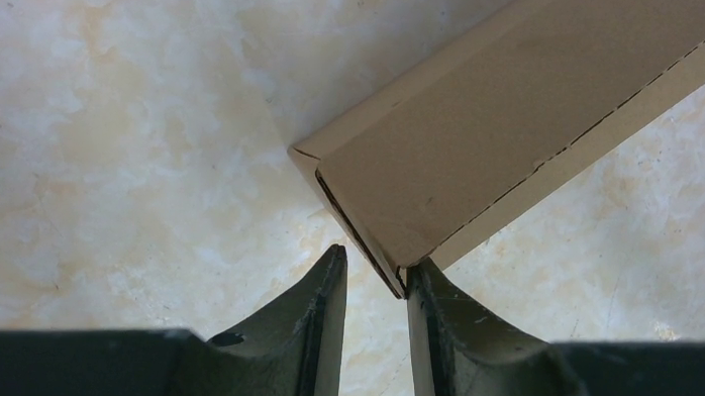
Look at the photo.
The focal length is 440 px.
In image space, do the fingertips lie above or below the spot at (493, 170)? The fingertips appear below the spot at (493, 170) in the image.
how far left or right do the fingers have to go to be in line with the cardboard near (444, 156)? My estimate is 27 millimetres right.
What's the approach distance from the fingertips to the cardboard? Close to 42 millimetres.
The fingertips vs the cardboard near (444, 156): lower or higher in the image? In the image, the fingertips appear lower than the cardboard near (444, 156).
